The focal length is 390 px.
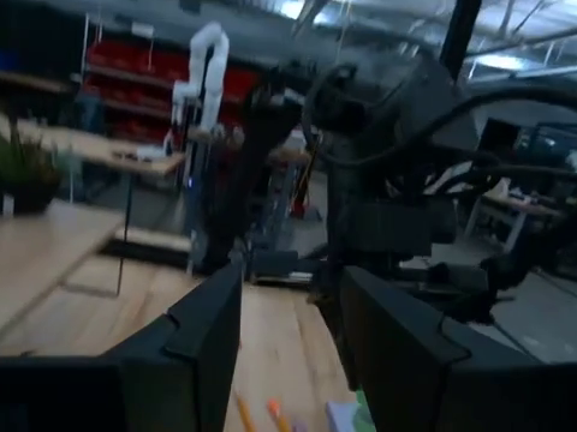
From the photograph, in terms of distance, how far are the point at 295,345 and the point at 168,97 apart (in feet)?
11.158

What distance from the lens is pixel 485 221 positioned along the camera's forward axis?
4425 mm

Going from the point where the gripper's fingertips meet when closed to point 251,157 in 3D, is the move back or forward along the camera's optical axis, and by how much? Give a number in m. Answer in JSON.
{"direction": "forward", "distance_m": 0.541}

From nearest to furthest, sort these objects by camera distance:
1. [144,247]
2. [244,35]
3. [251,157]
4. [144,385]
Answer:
[144,385] → [251,157] → [144,247] → [244,35]

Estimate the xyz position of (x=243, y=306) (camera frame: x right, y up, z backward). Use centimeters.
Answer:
(-8.5, -16.9, -72.0)

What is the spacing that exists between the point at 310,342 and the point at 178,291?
0.261 metres

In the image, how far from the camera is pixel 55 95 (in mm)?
3315

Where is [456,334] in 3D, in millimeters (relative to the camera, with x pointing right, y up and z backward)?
(28, -20, -68)

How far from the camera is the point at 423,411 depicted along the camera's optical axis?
6.5 centimetres

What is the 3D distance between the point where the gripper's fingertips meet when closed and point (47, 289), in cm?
36.1

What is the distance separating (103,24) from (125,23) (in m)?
0.202

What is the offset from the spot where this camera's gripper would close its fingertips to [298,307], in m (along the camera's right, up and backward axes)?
(0.016, -0.161, -0.657)

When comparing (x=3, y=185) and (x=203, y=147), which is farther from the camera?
(x=203, y=147)

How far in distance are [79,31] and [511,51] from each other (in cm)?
440.9

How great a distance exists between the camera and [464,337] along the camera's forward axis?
67mm

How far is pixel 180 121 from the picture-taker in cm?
236.6

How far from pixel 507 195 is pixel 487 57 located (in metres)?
1.554

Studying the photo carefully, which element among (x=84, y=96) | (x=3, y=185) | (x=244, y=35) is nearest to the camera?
(x=3, y=185)

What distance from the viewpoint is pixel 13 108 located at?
10.547 feet

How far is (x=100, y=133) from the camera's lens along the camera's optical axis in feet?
10.809

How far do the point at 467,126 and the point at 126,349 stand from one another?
0.981ft

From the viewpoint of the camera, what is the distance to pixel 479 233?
4.494 m

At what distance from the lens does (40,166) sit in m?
0.496

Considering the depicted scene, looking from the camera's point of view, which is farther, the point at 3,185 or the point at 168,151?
the point at 168,151

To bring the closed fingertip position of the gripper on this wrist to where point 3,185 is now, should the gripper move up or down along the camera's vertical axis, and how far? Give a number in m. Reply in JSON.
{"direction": "up", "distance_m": 0.060}

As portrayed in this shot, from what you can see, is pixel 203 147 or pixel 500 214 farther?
pixel 500 214

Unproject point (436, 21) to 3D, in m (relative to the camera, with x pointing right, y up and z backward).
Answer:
(1.524, 2.017, -4.113)
